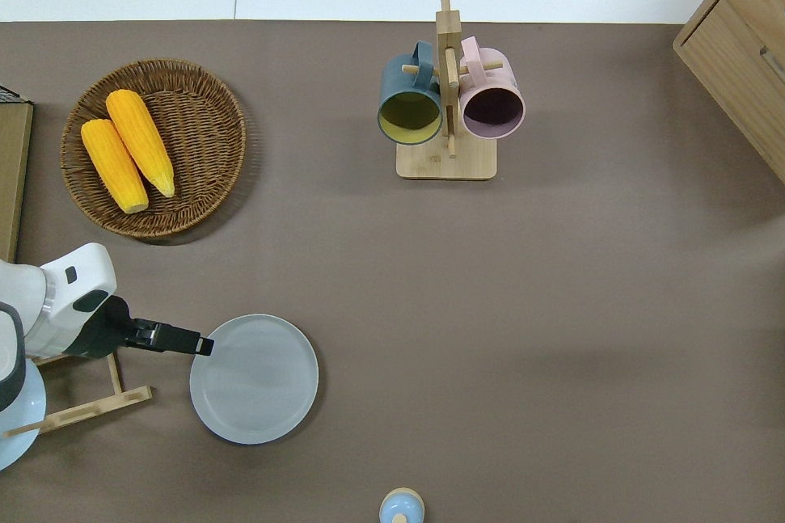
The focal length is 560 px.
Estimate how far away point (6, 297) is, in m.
0.530
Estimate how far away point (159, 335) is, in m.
0.648
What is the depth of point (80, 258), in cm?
59.3
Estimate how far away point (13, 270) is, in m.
0.549
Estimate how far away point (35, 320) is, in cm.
55.1
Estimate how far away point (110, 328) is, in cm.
62.6
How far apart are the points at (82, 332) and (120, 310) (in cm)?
4.5
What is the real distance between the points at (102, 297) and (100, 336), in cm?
6.2
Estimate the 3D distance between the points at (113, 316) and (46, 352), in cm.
6.9
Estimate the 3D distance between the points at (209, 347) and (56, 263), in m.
0.203
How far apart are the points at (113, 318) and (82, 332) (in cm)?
3.2
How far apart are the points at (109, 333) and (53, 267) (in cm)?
9.1
